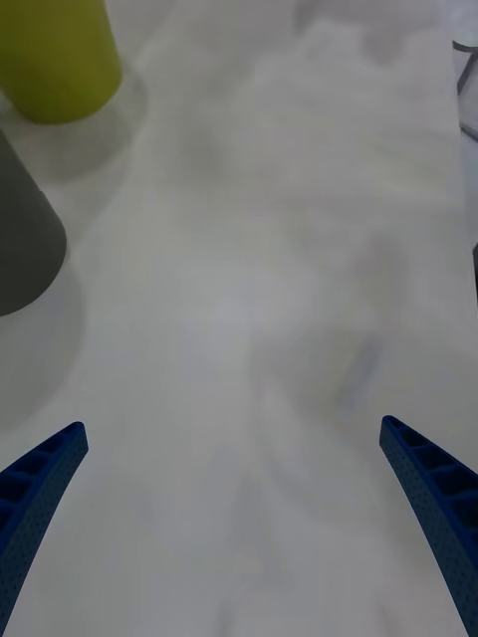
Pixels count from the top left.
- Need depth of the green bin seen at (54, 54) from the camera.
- 42.5 centimeters.
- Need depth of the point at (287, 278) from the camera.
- 39.8 centimeters.
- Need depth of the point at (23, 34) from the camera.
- 39.6 centimeters.
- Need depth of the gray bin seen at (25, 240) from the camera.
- 35.9 centimeters.
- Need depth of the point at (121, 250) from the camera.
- 42.9 centimeters.
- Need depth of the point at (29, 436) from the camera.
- 36.8 centimeters.
